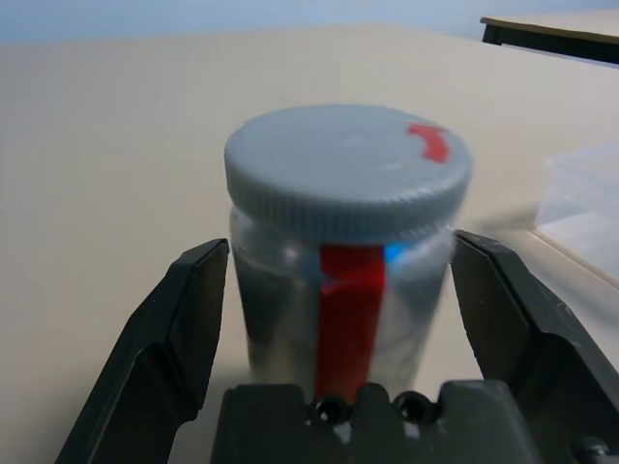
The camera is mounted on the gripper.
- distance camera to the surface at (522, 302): 8 cm
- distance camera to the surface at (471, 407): 6 cm
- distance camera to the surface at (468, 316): 11 cm
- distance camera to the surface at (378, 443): 6 cm
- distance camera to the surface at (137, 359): 7 cm
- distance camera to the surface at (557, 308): 8 cm
